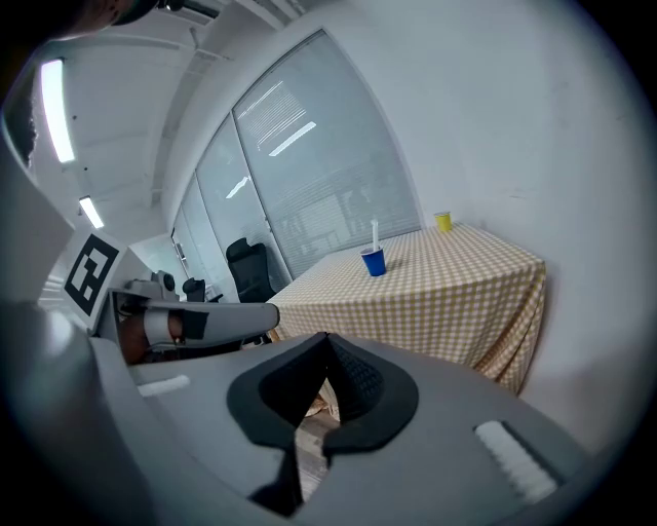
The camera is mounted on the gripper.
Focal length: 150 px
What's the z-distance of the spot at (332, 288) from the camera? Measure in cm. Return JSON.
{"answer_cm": 47.2}
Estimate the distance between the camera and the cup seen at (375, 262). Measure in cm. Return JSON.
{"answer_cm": 41.7}
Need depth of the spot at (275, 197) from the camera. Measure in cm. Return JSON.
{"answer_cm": 113.5}
